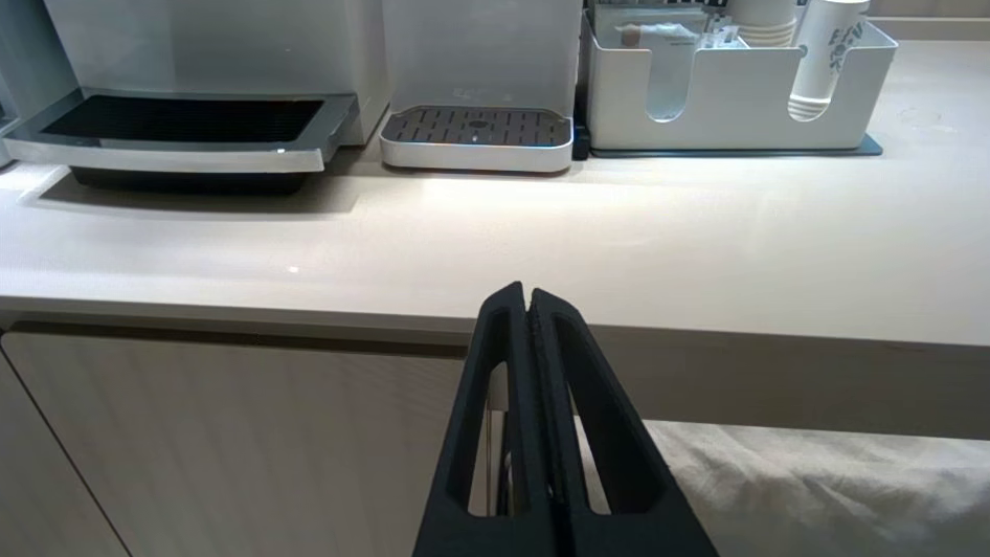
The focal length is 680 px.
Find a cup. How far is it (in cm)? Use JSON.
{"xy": [837, 4], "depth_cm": 61.5}
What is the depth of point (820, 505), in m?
0.775
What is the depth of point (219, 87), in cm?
67.7
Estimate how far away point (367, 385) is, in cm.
54.4
